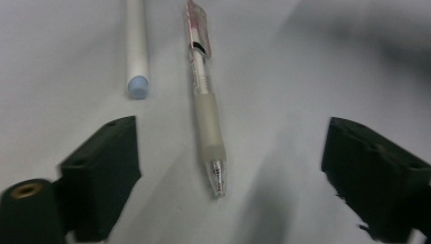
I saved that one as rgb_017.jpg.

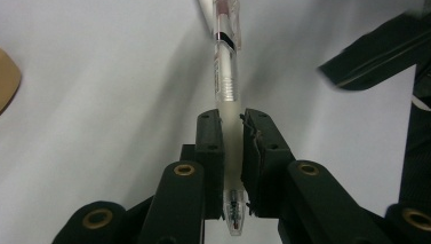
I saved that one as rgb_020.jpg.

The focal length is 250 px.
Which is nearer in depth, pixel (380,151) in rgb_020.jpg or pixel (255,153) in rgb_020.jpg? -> pixel (255,153) in rgb_020.jpg
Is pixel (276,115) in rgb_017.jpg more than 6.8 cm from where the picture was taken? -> Yes
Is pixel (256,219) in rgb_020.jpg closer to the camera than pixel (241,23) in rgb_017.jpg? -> Yes
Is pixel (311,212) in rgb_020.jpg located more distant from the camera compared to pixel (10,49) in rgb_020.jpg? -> No
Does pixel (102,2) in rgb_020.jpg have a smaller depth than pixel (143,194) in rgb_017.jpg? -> No
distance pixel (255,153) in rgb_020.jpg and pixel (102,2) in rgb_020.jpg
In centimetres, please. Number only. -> 20.8
